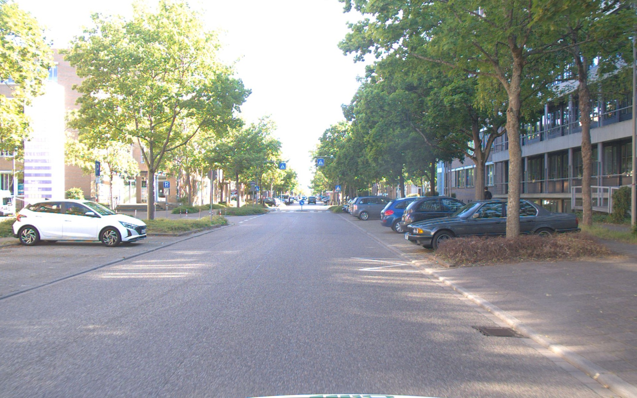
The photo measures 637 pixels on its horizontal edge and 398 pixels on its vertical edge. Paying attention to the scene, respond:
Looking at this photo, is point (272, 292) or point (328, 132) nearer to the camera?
point (272, 292)

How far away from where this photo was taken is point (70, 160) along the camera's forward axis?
40288mm

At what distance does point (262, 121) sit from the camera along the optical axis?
75315 millimetres

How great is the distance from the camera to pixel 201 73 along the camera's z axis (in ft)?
78.0

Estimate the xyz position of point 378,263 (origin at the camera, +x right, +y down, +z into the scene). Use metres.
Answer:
(1.31, 1.57, 12.95)

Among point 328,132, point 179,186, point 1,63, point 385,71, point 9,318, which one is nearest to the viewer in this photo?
point 9,318

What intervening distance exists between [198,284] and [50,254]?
7747mm

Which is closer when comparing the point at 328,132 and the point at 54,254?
the point at 54,254

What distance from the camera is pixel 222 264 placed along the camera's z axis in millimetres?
12436

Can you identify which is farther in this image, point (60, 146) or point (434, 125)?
point (60, 146)

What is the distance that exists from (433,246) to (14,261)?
36.1 feet

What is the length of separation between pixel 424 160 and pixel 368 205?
7.90 metres

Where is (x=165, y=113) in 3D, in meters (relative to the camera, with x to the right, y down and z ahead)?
(-6.70, -3.32, 22.65)

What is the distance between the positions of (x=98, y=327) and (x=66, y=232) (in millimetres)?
12101

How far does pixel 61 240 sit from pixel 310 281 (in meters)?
10.9

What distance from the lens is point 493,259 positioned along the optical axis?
1196 centimetres

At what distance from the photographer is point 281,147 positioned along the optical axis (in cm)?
7574

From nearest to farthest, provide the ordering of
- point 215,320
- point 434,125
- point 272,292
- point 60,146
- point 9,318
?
point 215,320 → point 9,318 → point 272,292 → point 434,125 → point 60,146

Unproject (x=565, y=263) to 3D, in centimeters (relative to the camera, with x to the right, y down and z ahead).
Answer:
(500, 135, 1111)

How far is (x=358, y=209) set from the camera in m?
37.5

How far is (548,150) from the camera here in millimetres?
39625

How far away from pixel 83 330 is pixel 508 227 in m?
9.89

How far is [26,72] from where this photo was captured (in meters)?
17.4
